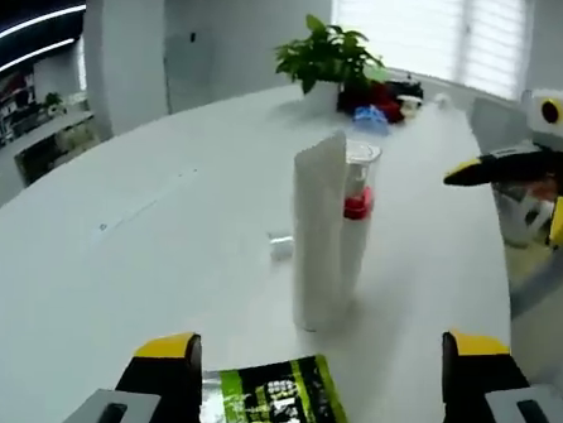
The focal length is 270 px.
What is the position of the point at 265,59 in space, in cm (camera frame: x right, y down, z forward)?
(-19.2, -148.2, 232.1)

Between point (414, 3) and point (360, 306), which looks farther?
point (414, 3)

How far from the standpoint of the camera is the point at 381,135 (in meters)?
0.744

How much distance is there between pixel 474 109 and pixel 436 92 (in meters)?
0.743

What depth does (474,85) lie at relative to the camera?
60.37 inches

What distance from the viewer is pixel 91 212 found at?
1.392 feet

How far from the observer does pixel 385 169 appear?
0.538 metres

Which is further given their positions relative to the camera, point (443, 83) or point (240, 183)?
point (443, 83)

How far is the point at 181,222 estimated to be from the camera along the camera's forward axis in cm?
39.1

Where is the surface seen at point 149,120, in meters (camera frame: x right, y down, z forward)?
(-1.424, -0.963, 2.481)

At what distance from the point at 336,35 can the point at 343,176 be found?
927 mm

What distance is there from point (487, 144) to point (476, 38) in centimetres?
106.0

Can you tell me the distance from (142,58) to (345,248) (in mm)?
2799

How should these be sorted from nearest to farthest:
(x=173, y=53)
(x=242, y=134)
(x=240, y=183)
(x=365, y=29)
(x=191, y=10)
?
(x=240, y=183) → (x=242, y=134) → (x=365, y=29) → (x=191, y=10) → (x=173, y=53)

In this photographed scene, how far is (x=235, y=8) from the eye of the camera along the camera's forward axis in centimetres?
212.8

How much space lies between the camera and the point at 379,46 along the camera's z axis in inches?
70.73

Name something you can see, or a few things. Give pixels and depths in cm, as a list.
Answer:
- tabletop (111, 278): 29.4 cm

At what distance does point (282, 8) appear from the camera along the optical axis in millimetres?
1963
